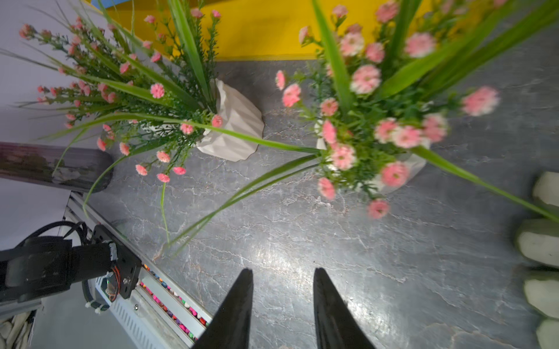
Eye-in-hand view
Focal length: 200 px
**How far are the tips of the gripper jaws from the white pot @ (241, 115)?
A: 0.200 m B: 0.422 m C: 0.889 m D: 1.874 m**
A

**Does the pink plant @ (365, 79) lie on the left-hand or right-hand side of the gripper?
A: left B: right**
B

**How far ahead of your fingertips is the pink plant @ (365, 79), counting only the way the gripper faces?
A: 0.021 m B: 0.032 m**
B

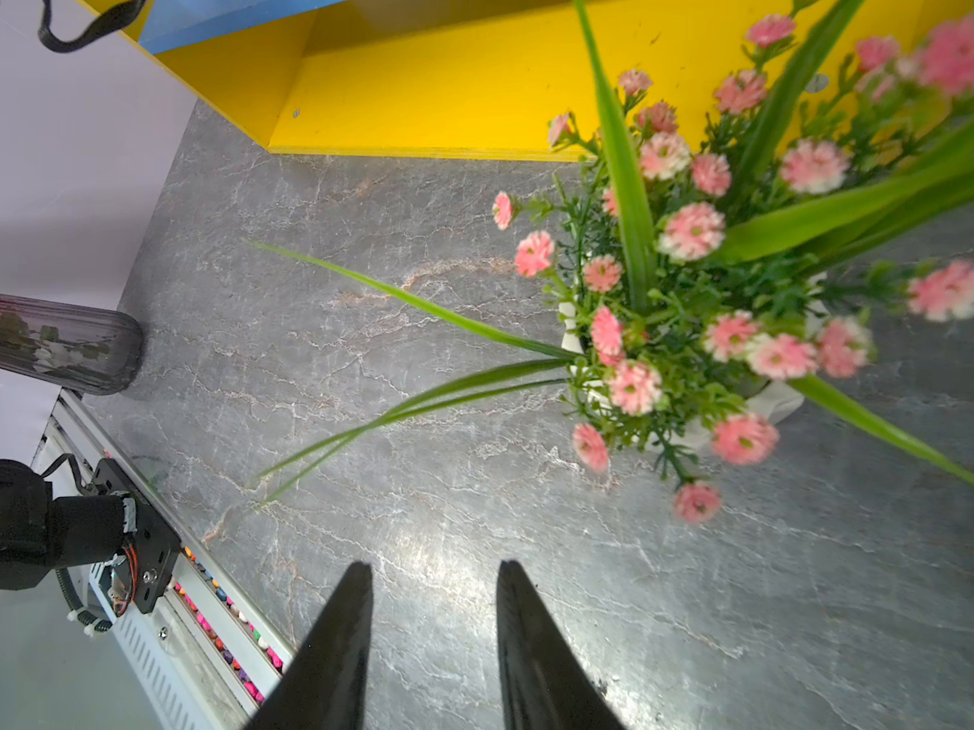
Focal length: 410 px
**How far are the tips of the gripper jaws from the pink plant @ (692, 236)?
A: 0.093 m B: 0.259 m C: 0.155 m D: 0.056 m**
A

